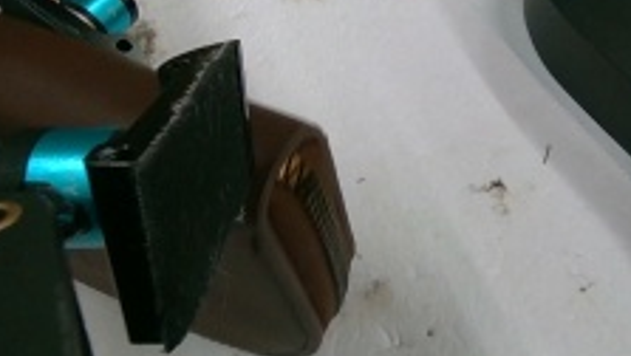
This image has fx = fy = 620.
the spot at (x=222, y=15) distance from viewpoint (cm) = 26.1
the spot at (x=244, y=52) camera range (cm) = 24.6
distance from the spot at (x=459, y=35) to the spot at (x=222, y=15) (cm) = 10.0
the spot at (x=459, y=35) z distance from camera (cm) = 23.3
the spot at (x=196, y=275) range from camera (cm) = 9.1
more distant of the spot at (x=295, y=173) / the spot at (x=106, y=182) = spot at (x=295, y=173)
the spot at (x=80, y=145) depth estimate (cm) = 8.6
